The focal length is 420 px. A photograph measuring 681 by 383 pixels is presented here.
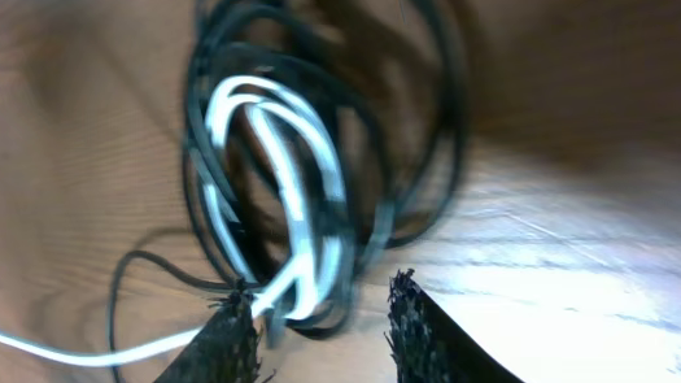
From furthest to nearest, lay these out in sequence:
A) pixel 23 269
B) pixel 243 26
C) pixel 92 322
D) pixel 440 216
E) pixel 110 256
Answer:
pixel 23 269, pixel 92 322, pixel 110 256, pixel 243 26, pixel 440 216

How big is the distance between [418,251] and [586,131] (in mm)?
68

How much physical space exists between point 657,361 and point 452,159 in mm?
81

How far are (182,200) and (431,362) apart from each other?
0.622 ft

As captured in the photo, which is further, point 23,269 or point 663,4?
point 23,269

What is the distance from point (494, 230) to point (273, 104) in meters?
0.094

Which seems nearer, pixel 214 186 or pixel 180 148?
pixel 214 186

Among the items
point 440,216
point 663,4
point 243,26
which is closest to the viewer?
point 663,4

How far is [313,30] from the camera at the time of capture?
166 mm

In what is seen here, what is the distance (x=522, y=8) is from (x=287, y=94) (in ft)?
0.276

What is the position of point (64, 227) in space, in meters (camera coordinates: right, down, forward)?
(-0.218, 0.029, 0.316)

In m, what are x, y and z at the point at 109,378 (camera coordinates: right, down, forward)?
(-0.179, 0.145, 0.317)

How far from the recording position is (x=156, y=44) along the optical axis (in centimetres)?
21.8

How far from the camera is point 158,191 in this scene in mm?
240

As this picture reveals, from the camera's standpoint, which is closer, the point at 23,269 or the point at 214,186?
the point at 214,186

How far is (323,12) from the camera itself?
16.2 cm

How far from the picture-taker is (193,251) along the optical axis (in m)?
0.232

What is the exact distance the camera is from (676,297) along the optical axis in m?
0.123

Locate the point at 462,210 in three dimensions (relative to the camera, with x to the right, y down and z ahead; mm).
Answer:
(42, 7, 149)

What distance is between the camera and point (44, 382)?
1.298 ft

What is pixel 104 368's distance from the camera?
0.318 metres

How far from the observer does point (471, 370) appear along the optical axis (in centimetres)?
6.5

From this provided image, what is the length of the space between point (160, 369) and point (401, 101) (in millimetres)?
240
